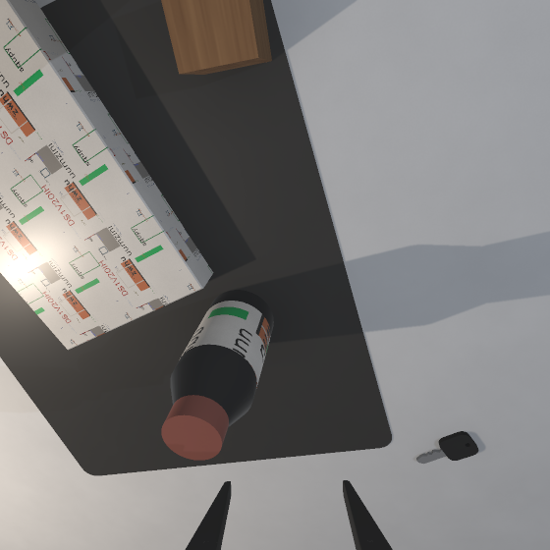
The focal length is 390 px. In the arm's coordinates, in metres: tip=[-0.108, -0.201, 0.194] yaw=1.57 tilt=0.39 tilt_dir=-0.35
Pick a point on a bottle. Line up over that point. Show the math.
Bottle: at (217, 374)
Going straight down, the gripper lands at: (309, 315)
Gap right in the image ≈ -0.042 m
Gap up in the image ≈ 0.012 m (as if seen from straight overhead; perspective puts the point's pixel below the landing spot)
Image right, in the arm's axes = (cos(yaw), sin(yaw)) = (cos(1.57), sin(1.57)) = (0.001, 1.000)
Image up, in the arm's axes = (-sin(yaw), cos(yaw)) = (-1.000, 0.001)
Move = gap right × image right + gap up × image up = -0.042 × (0.001, 1.000) + 0.012 × (-1.000, 0.001) = (-0.012, -0.042) m
Target = tip + move = (-0.108, -0.201) + (-0.012, -0.042) = (-0.120, -0.243) m
Length of the move = √((-0.012)² + (-0.042)²) = 0.044 m
Already lined up (within 0.02 m)? 0.044 ≥ 0.02, so no
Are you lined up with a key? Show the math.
Key: at (452, 448)
Going straight down, the gripper lands at: (309, 315)
Gap right in the image ≈ 0.111 m
Gap up in the image ≈ -0.110 m
Image right, in the arm's axes = (cos(yaw), sin(yaw)) = (cos(1.57), sin(1.57)) = (0.001, 1.000)
Image up, in the arm's axes = (-sin(yaw), cos(yaw)) = (-1.000, 0.001)
Move = gap right × image right + gap up × image up = 0.111 × (0.001, 1.000) + (-0.110) × (-1.000, 0.001) = (0.110, 0.111) m
Target = tip + move = (-0.108, -0.201) + (0.110, 0.111) = (0.002, -0.090) m
Length of the move = √(0.110² + 0.111²) = 0.156 m
Lined up (within 0.02 m)? 0.156 ≥ 0.02, so no
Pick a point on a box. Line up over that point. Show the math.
Box: at (78, 195)
Going straight down, the gripper lands at: (309, 315)
Gap right in the image ≈ -0.135 m
Gap up in the image ≈ 0.087 m
Image right, in the arm's axes = (cos(yaw), sin(yaw)) = (cos(1.57), sin(1.57)) = (0.001, 1.000)
Image up, in the arm's axes = (-sin(yaw), cos(yaw)) = (-1.000, 0.001)
Move = gap right × image right + gap up × image up = -0.135 × (0.001, 1.000) + 0.087 × (-1.000, 0.001) = (-0.087, -0.135) m
Target = tip + move = (-0.108, -0.201) + (-0.087, -0.135) = (-0.195, -0.336) m
Length of the move = √((-0.087)² + (-0.135)²) = 0.161 m
Already lined up (within 0.02 m)? 0.161 ≥ 0.02, so no
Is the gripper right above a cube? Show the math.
Cube: at (217, 34)
Going straight down, the gripper lands at: (309, 315)
Gap right in the image ≈ -0.040 m
Gap up in the image ≈ 0.164 m
Image right, in the arm's axes = (cos(yaw), sin(yaw)) = (cos(1.57), sin(1.57)) = (0.001, 1.000)
Image up, in the arm's axes = (-sin(yaw), cos(yaw)) = (-1.000, 0.001)
Move = gap right × image right + gap up × image up = -0.040 × (0.001, 1.000) + 0.164 × (-1.000, 0.001) = (-0.164, -0.040) m
Target = tip + move = (-0.108, -0.201) + (-0.164, -0.040) = (-0.272, -0.241) m
Length of the move = √((-0.164)² + (-0.040)²) = 0.169 m
Lined up (within 0.02 m)? 0.169 ≥ 0.02, so no
